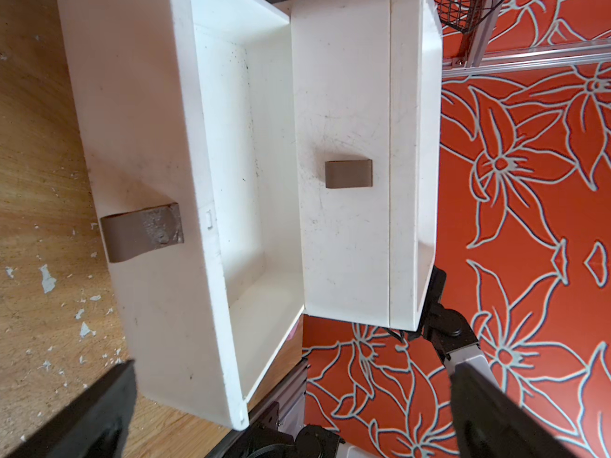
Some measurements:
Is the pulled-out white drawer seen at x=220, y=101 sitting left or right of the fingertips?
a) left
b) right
a
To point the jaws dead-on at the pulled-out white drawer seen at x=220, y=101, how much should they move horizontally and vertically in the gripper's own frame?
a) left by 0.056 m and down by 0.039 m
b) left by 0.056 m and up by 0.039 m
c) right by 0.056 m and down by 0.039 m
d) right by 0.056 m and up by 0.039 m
b
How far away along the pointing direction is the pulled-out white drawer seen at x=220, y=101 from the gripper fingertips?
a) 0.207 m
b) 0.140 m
a
